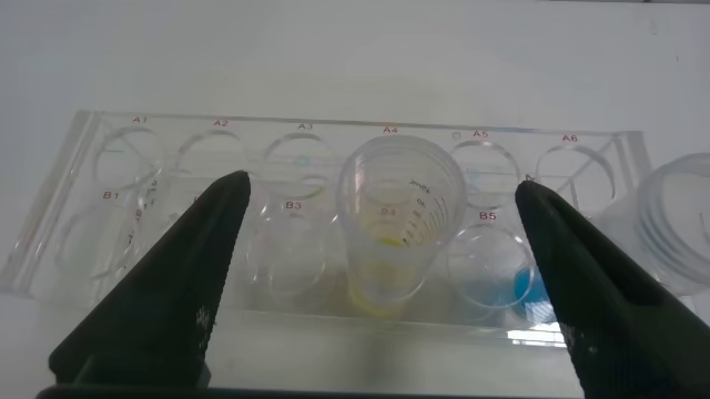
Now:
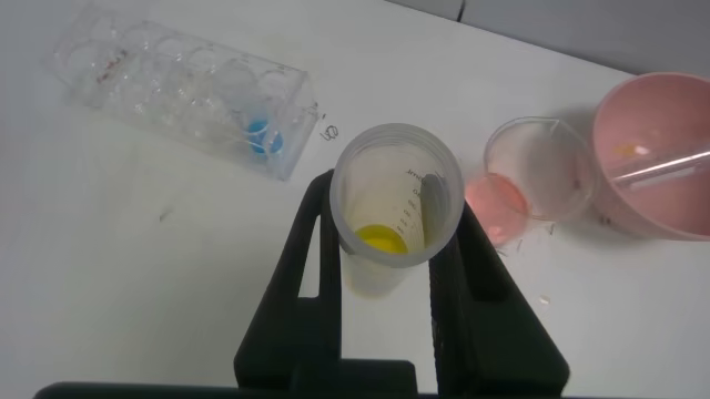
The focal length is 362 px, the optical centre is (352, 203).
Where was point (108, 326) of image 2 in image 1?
out of view
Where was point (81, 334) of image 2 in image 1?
out of view
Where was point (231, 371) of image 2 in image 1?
out of view
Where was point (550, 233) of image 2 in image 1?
out of view
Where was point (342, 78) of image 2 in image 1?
[546, 126]
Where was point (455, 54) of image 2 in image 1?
[682, 47]
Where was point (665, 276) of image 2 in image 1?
out of view
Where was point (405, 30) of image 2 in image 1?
[587, 32]
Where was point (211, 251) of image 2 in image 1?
out of view
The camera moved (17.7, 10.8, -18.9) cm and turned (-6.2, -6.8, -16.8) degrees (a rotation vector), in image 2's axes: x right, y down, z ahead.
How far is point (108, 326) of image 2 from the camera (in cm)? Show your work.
Same point in image 1: out of view, so can't triangulate
Depth ~ 32.3 cm
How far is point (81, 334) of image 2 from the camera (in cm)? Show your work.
Same point in image 1: out of view, so can't triangulate
Depth ~ 32.2 cm
